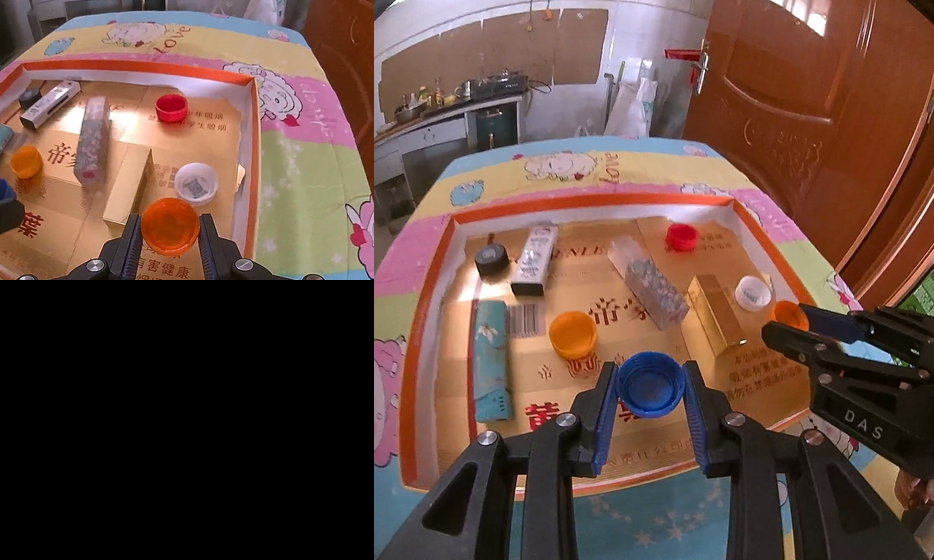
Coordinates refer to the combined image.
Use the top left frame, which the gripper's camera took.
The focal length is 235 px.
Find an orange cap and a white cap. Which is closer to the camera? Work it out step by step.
Orange cap: at (170, 229), depth ~ 11.6 cm
White cap: at (195, 183), depth ~ 16.2 cm
Comparison: 11.6 < 16.2
Answer: orange cap
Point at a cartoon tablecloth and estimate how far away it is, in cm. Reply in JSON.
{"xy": [301, 143], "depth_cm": 20.5}
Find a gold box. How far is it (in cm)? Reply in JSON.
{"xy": [126, 191], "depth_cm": 15.2}
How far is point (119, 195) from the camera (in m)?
0.150
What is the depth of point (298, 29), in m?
1.179
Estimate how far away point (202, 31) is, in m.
0.362
